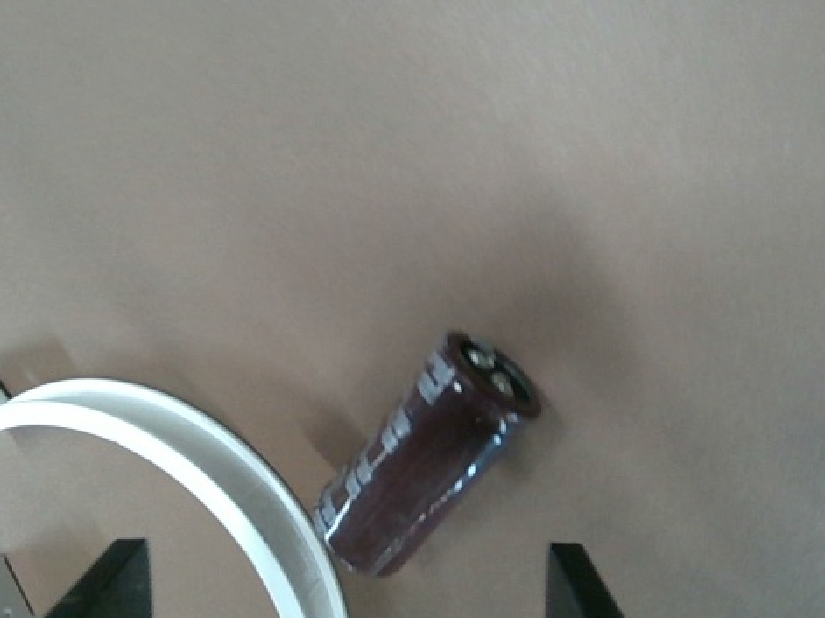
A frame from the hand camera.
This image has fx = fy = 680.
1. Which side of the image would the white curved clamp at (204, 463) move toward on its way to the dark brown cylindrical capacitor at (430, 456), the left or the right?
Right
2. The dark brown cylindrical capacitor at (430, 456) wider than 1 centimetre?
Yes
